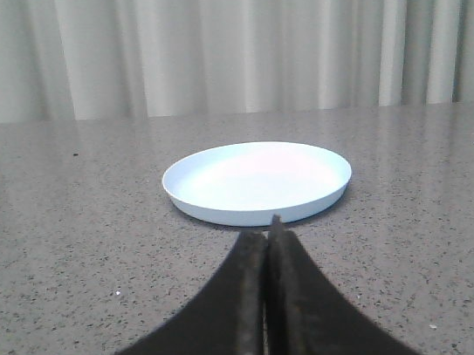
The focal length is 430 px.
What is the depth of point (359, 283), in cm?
27.7
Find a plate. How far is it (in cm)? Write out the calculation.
Location: (247, 182)
Endpoints: (165, 190), (349, 177)
Apparent size = √((349 − 165)² + (190 − 177)²) = 184 px
True size ≈ 17.4 cm
Distance from the camera = focal length × true size ÷ apparent size = 430 × 17.4 ÷ 184 = 40.7 cm
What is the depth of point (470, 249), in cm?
30.8
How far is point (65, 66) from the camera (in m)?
0.736
